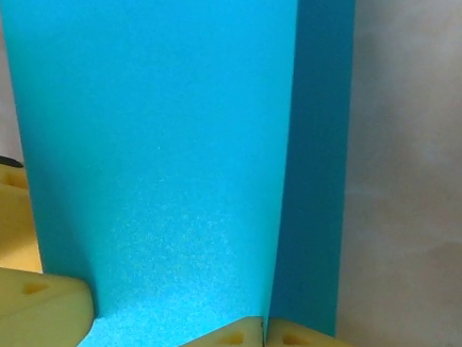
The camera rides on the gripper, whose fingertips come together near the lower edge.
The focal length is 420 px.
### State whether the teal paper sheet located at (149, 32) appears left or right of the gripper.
Left for the teal paper sheet located at (149, 32).

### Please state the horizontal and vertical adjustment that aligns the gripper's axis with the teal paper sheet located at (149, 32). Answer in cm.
You'd move 2.3 centimeters to the left and 6.3 centimeters up.

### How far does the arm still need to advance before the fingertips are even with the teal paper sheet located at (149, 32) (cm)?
Something like 2.3 centimeters.

